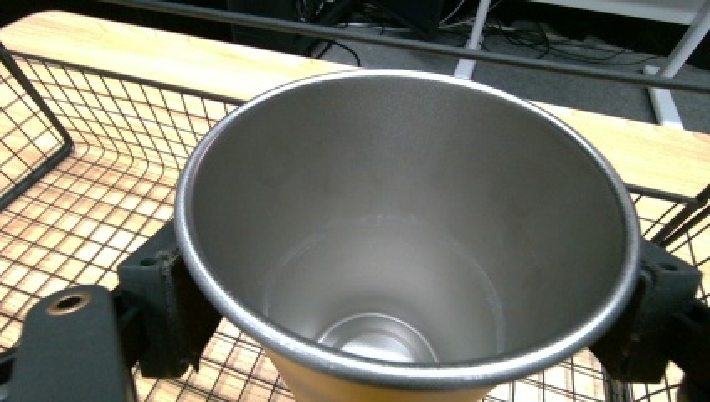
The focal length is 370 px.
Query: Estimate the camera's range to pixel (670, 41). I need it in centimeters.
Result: approximately 158.7 cm
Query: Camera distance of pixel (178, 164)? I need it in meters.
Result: approximately 0.246 m
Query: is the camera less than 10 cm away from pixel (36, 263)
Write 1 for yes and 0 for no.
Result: 0
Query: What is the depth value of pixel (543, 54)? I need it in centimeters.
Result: approximately 156.6 cm
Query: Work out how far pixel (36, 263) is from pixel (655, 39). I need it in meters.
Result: approximately 2.189 m
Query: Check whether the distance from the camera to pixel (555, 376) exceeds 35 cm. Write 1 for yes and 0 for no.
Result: 0
